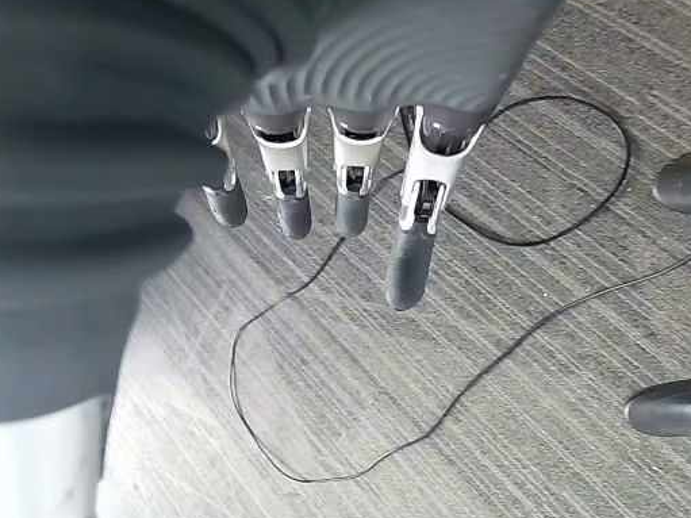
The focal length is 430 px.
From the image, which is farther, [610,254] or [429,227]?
[610,254]

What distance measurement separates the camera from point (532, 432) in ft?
2.236

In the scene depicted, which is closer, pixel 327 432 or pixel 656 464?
pixel 656 464

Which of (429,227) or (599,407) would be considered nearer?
(429,227)

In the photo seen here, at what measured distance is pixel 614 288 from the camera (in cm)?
60.6

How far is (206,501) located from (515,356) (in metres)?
0.999

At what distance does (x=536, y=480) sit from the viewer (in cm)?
68.8

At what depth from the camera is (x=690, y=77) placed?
53.7 cm

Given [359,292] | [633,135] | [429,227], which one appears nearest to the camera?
[429,227]

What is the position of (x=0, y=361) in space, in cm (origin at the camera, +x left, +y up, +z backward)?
(3.9, -1.2, -4.5)

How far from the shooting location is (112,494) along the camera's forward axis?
1514 millimetres

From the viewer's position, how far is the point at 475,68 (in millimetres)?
84

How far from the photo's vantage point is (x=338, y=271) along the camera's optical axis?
808 millimetres

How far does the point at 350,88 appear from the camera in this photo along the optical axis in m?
0.082

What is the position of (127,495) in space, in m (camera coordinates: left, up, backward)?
(0.794, -0.865, -1.450)

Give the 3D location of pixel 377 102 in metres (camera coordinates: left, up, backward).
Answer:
(-0.006, 0.030, -0.086)

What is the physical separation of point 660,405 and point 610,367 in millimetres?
71

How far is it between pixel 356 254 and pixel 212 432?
0.682m

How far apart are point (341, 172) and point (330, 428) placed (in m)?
0.811

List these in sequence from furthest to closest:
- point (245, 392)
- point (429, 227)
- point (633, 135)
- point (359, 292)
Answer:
point (245, 392) → point (359, 292) → point (633, 135) → point (429, 227)

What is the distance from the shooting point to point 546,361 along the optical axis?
2.153 feet

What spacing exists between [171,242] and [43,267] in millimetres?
18

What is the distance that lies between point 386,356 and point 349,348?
0.253ft
